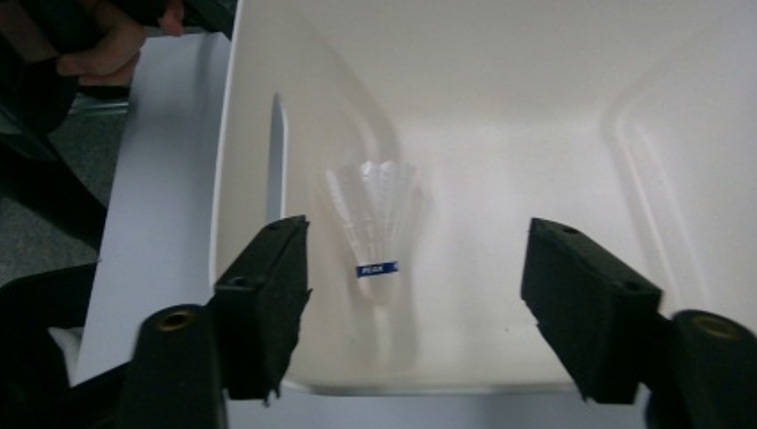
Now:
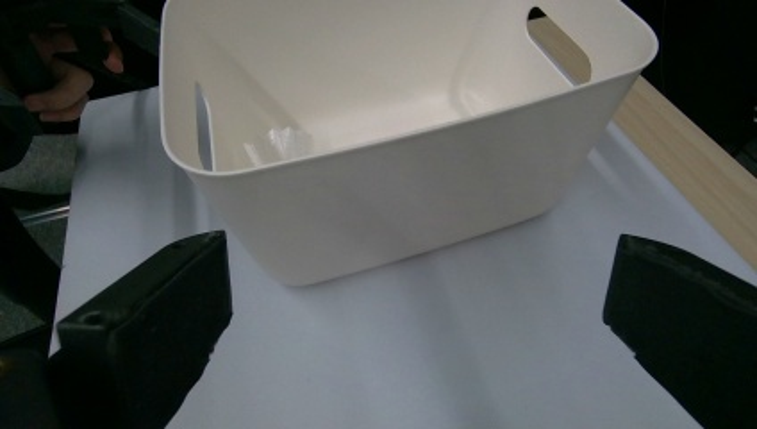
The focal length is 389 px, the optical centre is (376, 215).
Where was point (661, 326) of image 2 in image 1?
on the gripper
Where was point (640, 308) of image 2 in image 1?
on the gripper
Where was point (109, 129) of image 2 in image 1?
[167, 83]
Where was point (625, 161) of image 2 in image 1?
out of view
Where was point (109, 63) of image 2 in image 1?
[165, 24]
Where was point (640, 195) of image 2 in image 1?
out of view
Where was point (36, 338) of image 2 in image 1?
[83, 279]
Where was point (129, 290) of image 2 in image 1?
on the gripper
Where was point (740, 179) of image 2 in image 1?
out of view
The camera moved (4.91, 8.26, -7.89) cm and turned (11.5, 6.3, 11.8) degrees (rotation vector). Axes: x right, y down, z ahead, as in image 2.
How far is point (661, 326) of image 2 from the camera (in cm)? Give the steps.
In image 1: it moves with the camera, so can't triangulate
Depth by eye ≈ 7.5 cm
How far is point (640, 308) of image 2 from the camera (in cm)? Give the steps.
In image 1: it moves with the camera, so can't triangulate
Depth by eye ≈ 8.0 cm
